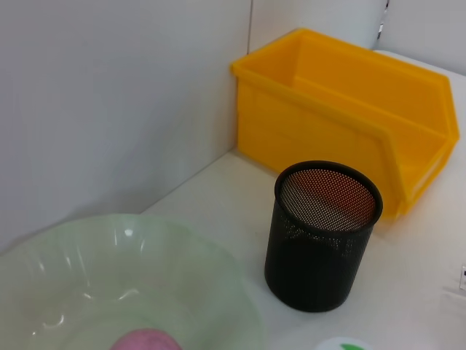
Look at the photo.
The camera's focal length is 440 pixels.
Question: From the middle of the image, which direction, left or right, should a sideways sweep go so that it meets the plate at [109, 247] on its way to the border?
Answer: Left.

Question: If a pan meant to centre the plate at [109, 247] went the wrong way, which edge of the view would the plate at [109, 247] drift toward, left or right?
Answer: Left.

